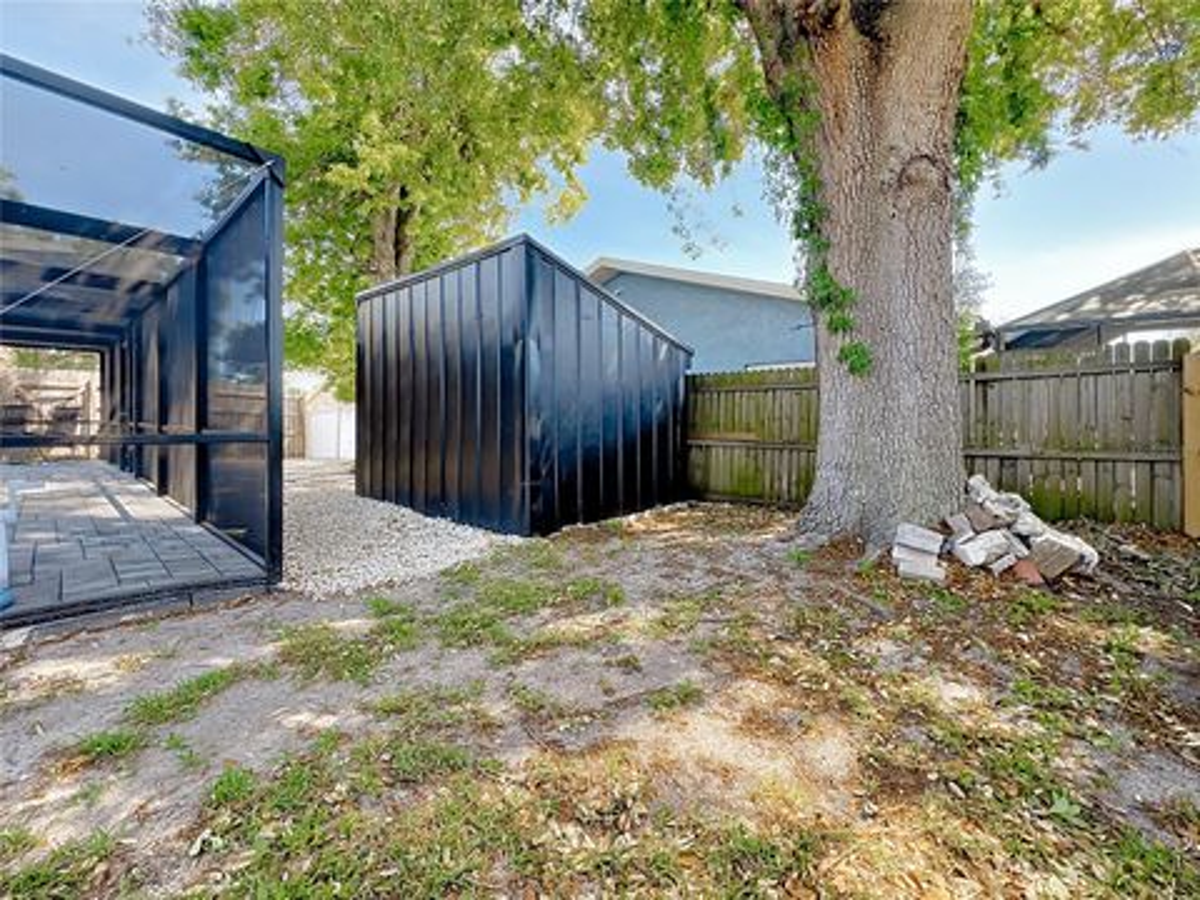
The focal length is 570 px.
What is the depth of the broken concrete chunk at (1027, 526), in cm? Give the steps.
Opposite edges: (1010, 527), (1048, 527)
Real size ≈ 23.6 cm
Apparent size = 1048 - 1010 = 38 px
Depth = focal length · real size / apparent size = 570 · 23.6 / 38 = 354.0 cm
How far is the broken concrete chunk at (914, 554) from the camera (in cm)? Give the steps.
Opposite edges: (891, 550), (938, 558)
Real size ≈ 28.4 cm
Apparent size = √((938 - 891)² + (558 - 550)²) = 48 px
Depth = focal length · real size / apparent size = 570 · 28.4 / 48 = 337.2 cm
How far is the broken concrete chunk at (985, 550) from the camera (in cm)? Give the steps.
Opposite edges: (952, 554), (1009, 536)
Real size ≈ 35.8 cm
Apparent size = √((1009 - 952)² + (554 - 536)²) = 60 px
Depth = focal length · real size / apparent size = 570 · 35.8 / 60 = 340.1 cm
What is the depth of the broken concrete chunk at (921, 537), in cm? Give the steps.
Opposite edges: (895, 530), (942, 546)
Real size ≈ 30.3 cm
Apparent size = √((942 - 895)² + (546 - 530)²) = 50 px
Depth = focal length · real size / apparent size = 570 · 30.3 / 50 = 345.4 cm
